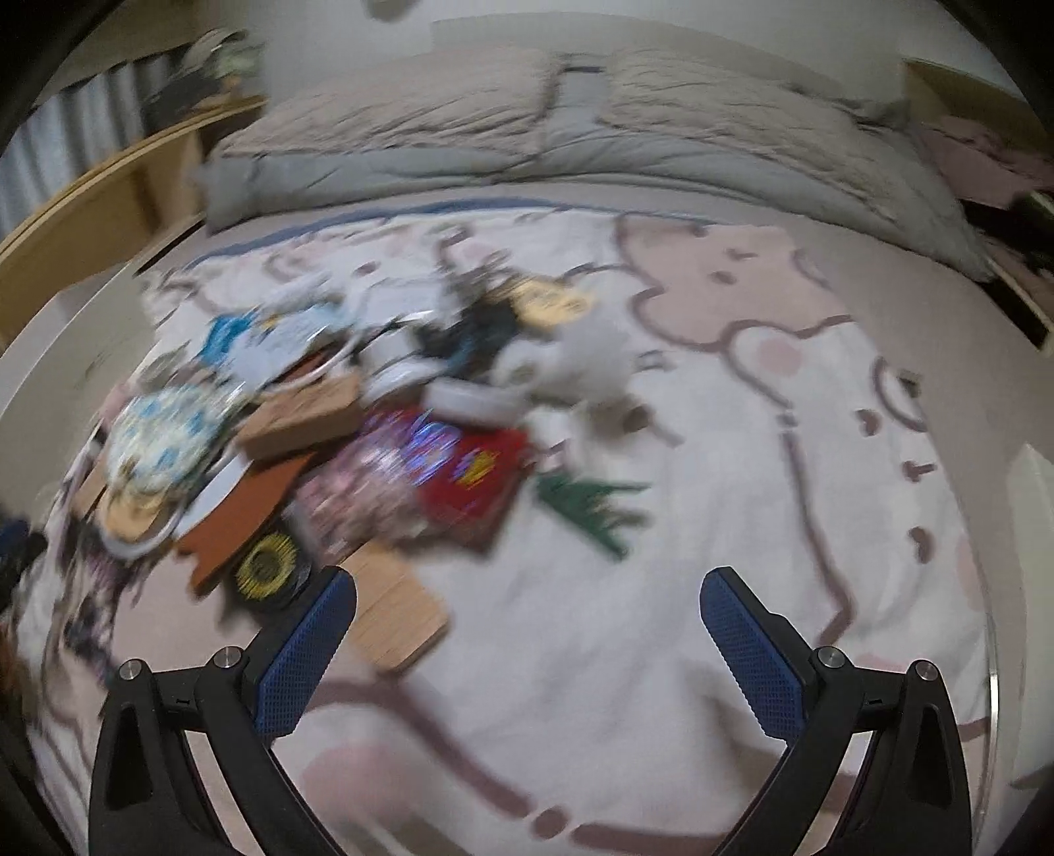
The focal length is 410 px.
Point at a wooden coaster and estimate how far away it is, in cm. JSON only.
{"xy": [402, 612], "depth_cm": 15.1}
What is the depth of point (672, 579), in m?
0.164
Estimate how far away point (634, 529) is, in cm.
18.1
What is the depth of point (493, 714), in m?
0.131
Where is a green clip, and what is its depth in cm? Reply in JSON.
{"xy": [593, 507], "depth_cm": 18.7}
